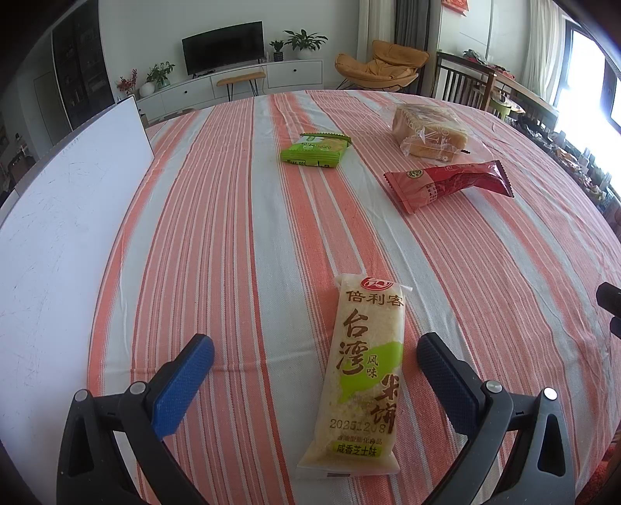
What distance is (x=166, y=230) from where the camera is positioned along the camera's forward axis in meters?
0.16

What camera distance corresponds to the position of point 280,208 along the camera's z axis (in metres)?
0.17

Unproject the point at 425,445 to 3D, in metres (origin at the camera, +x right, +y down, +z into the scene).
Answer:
(0.052, 0.083, 0.079)

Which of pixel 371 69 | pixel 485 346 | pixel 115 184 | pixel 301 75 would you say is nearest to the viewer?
pixel 485 346

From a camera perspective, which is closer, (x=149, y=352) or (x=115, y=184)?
(x=149, y=352)

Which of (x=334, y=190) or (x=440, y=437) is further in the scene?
(x=334, y=190)

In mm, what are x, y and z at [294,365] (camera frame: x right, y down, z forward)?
(-9, 46, 106)

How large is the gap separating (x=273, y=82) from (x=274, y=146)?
2.49m

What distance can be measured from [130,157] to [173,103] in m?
2.61

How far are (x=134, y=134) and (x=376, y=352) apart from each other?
0.32 m

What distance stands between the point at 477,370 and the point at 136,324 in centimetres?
20.0

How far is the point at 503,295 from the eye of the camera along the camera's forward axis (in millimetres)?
124

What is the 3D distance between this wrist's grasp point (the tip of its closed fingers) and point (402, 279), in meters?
0.06

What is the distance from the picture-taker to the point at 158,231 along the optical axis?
0.531ft

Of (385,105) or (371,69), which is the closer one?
(385,105)

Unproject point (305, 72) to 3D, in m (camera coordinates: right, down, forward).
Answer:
(-0.085, -2.052, 1.899)

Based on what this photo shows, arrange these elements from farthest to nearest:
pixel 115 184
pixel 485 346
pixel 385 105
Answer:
pixel 385 105
pixel 115 184
pixel 485 346

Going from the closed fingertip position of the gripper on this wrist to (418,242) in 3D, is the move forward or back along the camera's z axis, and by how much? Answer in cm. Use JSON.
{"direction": "forward", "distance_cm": 1.9}

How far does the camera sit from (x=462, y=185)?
16.5cm

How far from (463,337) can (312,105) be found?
1.252ft

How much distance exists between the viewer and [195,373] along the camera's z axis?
0.09 metres

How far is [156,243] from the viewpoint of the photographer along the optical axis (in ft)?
0.51

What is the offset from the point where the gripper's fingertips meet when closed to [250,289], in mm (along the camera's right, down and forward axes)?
(-35, -22, 0)

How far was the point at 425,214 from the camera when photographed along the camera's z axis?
0.17 m

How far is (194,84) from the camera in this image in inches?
66.80

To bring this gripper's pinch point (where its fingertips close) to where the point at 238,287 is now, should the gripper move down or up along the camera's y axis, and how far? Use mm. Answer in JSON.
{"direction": "up", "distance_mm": 23}

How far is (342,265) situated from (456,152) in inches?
6.85
